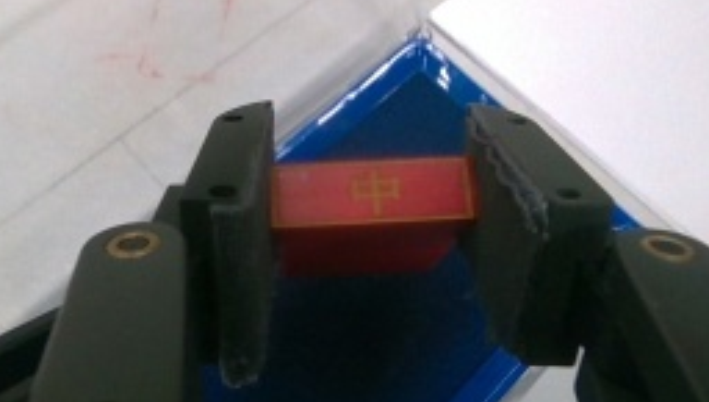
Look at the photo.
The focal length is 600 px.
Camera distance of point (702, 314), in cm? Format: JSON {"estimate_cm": 6.7}
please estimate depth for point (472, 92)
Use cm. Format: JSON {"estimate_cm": 16.8}
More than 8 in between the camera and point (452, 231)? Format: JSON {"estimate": false}
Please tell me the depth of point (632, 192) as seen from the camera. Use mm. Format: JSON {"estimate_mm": 179}
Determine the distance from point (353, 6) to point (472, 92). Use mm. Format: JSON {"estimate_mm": 54}
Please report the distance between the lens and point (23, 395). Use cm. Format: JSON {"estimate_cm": 6.6}
